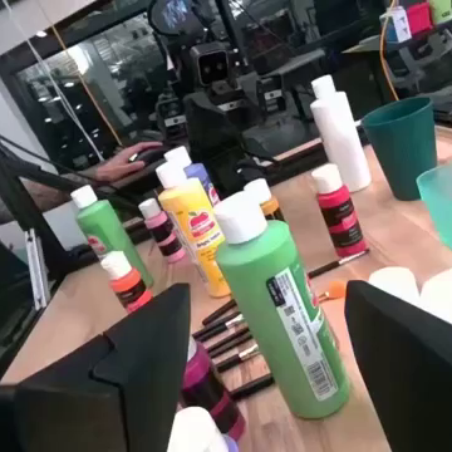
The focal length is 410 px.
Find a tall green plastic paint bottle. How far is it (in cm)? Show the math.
Location: (260, 264)
Edges: (246, 319), (312, 292)
Size in pixels = sqrt((312 - 246)^2 + (319 - 292)^2) = 71 px
Real size ≈ 4.3 cm
Distance = focal length * real size / size in pixels = 410 * 4.3 / 71 = 24.8 cm
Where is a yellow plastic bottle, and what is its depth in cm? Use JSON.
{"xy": [185, 202], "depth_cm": 42.8}
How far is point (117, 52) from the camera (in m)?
2.953
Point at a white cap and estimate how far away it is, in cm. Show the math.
Location: (237, 211)
Edges: (229, 196), (251, 239)
Size in pixels = sqrt((251 - 229)^2 + (239 - 196)^2) = 48 px
Real size ≈ 2.8 cm
Distance = focal length * real size / size in pixels = 410 * 2.8 / 48 = 23.9 cm
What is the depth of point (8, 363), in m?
0.555
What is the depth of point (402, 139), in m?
0.455
